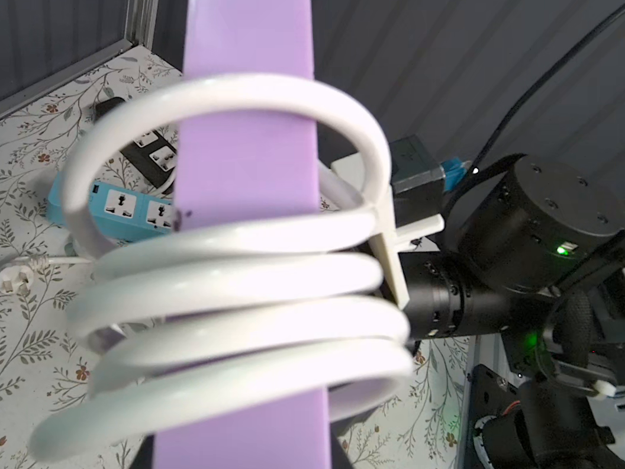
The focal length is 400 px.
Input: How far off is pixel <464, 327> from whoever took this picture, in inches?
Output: Somewhere near 12 inches.
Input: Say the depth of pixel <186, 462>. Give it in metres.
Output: It's about 0.07 metres away.
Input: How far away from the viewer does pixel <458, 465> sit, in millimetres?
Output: I'd estimate 518 millimetres.
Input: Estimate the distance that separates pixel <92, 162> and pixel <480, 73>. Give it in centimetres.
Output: It's about 60 centimetres.
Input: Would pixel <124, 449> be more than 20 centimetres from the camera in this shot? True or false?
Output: true
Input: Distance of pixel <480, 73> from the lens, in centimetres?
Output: I'd say 58 centimetres.
